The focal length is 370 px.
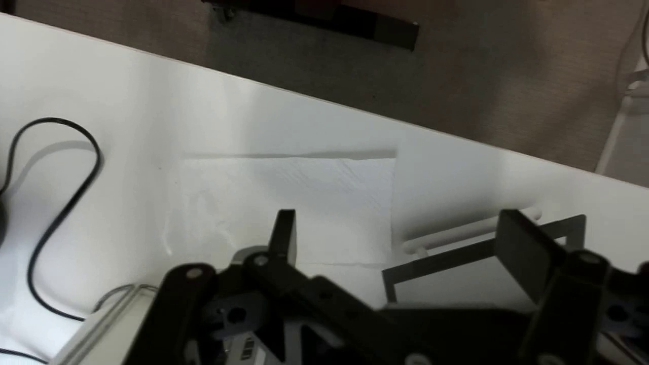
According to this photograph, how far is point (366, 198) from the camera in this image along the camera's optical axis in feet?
1.667

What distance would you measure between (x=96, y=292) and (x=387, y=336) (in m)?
0.515

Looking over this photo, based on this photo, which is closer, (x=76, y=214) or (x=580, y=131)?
(x=76, y=214)

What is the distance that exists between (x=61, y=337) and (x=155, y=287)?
144 millimetres

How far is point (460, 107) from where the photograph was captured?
112.2 centimetres

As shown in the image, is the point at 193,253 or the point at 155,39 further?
the point at 155,39

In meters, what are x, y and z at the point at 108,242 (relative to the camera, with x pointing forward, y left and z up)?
(0.462, 0.272, -0.072)

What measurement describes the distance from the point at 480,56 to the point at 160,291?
1.178 meters

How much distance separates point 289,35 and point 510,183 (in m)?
0.755

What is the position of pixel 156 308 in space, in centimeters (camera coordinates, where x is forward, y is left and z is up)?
(9.4, 4.3, -3.1)

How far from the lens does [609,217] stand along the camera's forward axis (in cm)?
54.6

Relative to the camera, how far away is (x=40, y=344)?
18.99 inches

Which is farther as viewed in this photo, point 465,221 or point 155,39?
point 155,39

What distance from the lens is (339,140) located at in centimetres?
48.6

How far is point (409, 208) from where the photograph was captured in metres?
0.518

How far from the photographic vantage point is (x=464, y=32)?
1072 millimetres

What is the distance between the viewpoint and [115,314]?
0.397 m
